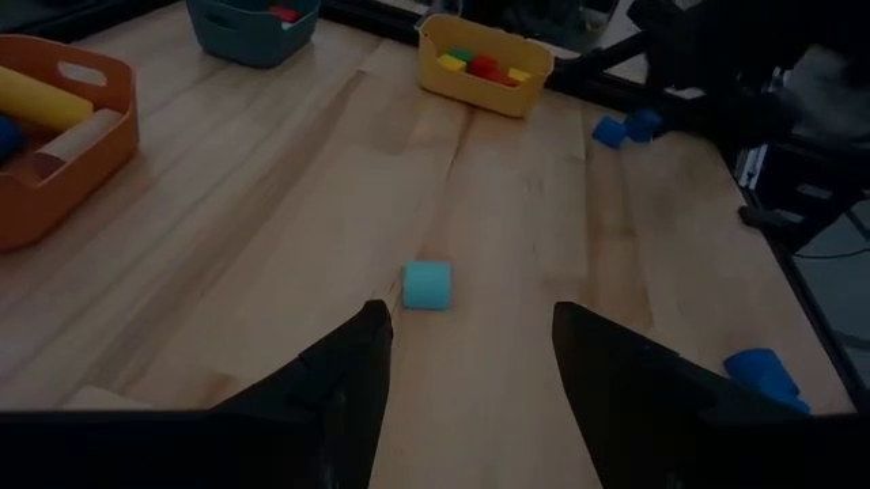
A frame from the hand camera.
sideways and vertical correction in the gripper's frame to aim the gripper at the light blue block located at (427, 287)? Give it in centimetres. Left by 1.8 centimetres; down by 6.6 centimetres.
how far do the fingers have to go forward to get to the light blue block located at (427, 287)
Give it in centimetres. 16.4 centimetres.
